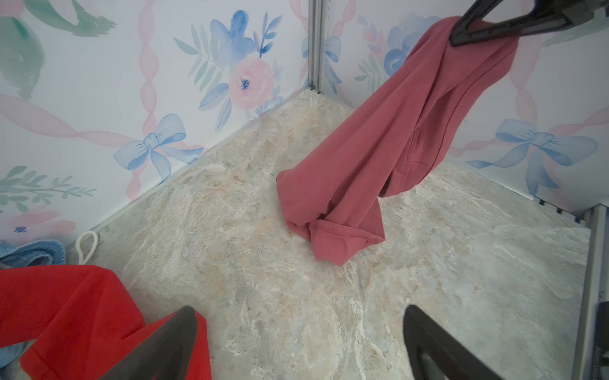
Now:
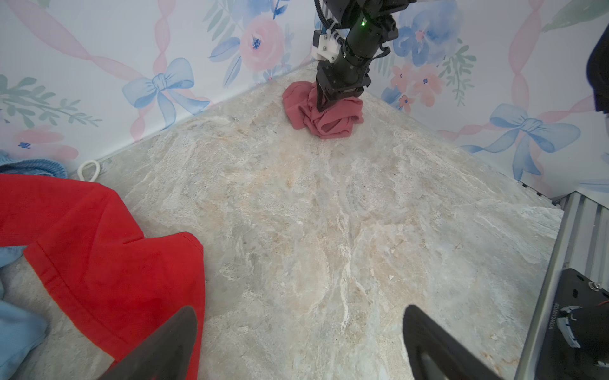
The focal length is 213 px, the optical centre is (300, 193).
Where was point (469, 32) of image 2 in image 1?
hidden
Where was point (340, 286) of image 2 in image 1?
[355, 350]
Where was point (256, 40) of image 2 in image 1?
[244, 81]
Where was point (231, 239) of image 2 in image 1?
[234, 306]
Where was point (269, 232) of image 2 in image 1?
[273, 293]
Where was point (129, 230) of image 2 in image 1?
[128, 315]
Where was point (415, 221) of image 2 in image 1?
[428, 261]
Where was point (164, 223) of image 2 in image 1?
[165, 295]
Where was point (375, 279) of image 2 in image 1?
[391, 337]
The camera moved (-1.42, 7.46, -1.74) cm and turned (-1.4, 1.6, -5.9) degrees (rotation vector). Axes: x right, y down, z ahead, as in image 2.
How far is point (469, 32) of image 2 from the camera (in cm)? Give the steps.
Match in image 1: hidden, so can't triangulate
Depth by eye ≈ 45.1 cm
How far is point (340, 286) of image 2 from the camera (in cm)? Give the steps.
Match in image 1: (355, 350)
Lens distortion: small, but non-square pixels can throw off triangulation
Depth by eye ≈ 32.7 cm
